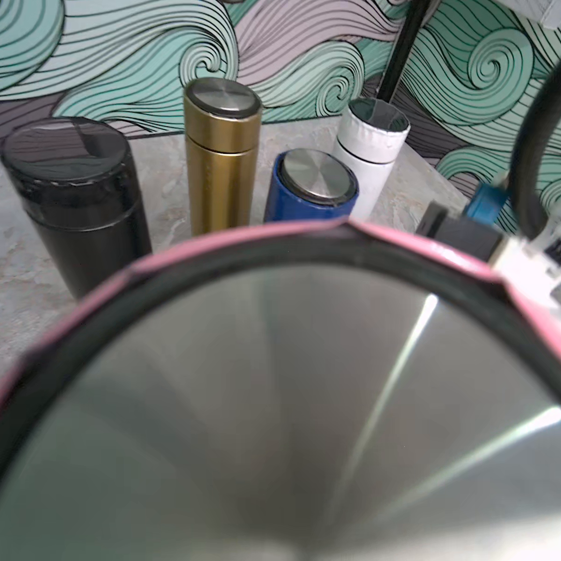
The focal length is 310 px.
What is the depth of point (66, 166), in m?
0.169
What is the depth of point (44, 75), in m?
0.462
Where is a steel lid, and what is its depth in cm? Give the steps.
Position in the image: (315, 176)
Edges: (281, 164), (356, 191)
Span in pixels = sqrt((356 - 281)**2 + (191 - 164)**2) = 80 px
Real span ~ 5.5 cm
Distance from the camera = focal length * real span / span in pixels = 310 * 5.5 / 80 = 21.3 cm
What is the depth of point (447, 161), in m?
0.777
